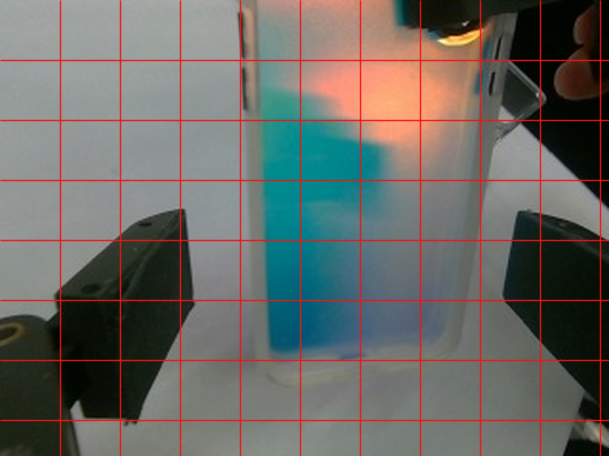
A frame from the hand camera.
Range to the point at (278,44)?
11.0 cm

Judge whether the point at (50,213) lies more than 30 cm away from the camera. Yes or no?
No

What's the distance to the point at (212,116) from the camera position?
24.2 cm

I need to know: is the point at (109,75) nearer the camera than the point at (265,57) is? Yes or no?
No

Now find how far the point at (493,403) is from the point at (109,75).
27.3 cm

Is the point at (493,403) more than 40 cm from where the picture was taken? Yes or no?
No

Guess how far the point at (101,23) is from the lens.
24.3 cm

